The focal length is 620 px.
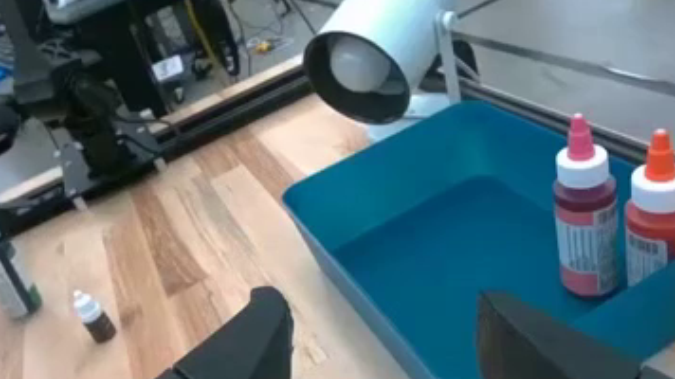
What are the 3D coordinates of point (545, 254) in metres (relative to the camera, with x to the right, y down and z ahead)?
(0.147, 0.047, 0.440)

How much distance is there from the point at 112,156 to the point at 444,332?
1.694 feet

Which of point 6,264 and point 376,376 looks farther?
point 6,264

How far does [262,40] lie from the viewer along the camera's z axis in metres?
4.061

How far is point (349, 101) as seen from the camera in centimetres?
61.4

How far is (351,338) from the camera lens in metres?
0.427

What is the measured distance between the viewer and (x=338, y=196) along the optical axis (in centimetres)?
51.0

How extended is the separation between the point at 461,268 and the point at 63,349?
1.103 feet

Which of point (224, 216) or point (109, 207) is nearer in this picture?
point (224, 216)

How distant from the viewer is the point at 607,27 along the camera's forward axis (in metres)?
3.049

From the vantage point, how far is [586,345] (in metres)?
0.082

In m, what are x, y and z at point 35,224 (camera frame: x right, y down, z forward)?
(-0.370, 0.043, 0.745)

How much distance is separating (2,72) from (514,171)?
3.607 ft

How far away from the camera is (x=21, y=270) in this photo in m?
0.655

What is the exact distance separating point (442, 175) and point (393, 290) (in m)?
0.133

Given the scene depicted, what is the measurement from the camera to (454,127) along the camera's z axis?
1.757 ft

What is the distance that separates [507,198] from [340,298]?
0.163 meters

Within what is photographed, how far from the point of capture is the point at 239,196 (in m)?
0.654

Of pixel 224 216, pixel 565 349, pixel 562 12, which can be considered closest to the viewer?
pixel 565 349

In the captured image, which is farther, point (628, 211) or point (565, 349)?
point (628, 211)

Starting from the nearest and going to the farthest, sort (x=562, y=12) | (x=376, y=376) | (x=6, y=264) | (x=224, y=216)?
(x=376, y=376), (x=6, y=264), (x=224, y=216), (x=562, y=12)

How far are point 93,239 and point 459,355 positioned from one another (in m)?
0.444

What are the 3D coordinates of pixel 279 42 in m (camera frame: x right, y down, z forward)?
(-0.366, -0.925, 3.926)
